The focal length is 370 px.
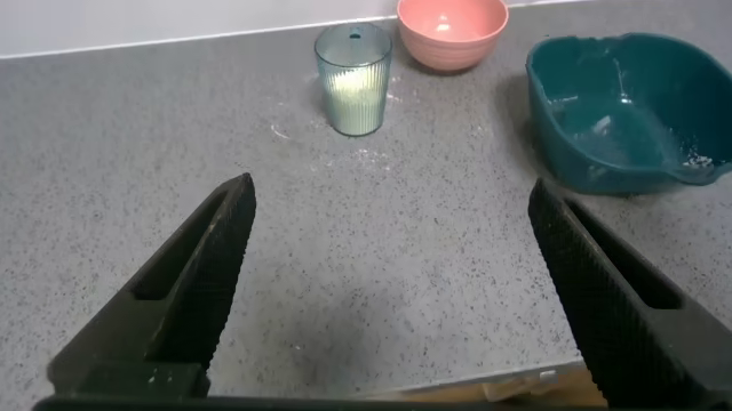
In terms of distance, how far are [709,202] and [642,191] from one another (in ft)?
0.275

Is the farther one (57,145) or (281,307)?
(57,145)

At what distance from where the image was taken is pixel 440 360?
318 mm

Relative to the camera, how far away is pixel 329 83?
0.407 m

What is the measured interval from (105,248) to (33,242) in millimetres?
83

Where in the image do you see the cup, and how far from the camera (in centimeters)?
[351,78], 39.0 centimeters

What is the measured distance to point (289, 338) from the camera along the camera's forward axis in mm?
332

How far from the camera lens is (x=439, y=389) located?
12.03 inches

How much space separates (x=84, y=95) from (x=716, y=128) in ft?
2.634

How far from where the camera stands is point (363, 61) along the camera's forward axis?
0.404m

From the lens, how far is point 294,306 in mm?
348

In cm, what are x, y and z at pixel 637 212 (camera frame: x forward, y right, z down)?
(39.5, 30.1, 0.9)

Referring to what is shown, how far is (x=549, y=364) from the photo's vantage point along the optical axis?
0.314 meters

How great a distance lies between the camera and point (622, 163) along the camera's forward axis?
0.427m

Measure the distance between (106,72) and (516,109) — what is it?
2.001ft

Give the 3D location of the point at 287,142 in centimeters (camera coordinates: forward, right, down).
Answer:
(47.0, -9.0, -7.9)

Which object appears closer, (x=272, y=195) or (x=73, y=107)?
(x=272, y=195)

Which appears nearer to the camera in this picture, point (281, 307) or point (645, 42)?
point (281, 307)
